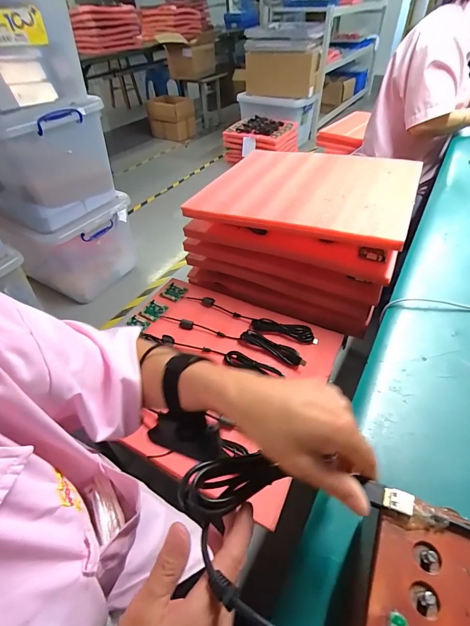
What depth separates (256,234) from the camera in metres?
0.75

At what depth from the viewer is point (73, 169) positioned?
124.1 cm

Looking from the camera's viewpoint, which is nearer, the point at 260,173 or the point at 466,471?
the point at 466,471

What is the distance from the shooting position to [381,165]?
857 mm

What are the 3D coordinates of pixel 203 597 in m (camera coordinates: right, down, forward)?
(-0.018, 0.164, 0.184)

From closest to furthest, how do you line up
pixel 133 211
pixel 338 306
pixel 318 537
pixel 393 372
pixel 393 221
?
1. pixel 318 537
2. pixel 393 372
3. pixel 393 221
4. pixel 338 306
5. pixel 133 211

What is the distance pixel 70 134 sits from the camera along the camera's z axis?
1.17 meters

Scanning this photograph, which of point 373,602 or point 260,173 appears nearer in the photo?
point 373,602

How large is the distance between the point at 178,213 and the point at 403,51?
197.7 cm

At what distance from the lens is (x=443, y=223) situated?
28.88 inches

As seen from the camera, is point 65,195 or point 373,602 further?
point 65,195

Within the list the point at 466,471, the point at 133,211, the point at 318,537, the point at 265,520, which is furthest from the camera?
the point at 133,211

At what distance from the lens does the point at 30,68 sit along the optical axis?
102.4 centimetres

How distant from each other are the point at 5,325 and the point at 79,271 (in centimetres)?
155.4

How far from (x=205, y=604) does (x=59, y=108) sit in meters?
1.40

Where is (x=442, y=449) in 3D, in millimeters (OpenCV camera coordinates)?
(209, 138, 323)

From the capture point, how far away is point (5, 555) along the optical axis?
0.18 meters

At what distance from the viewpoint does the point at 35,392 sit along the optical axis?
195 mm

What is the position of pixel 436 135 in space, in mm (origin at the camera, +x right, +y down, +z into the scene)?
(628, -554, 997)

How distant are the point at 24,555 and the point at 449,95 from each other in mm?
1280

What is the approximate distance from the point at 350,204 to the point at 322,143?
1.14 meters

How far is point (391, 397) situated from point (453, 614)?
0.673 feet

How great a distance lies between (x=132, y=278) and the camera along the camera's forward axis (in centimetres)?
178.8
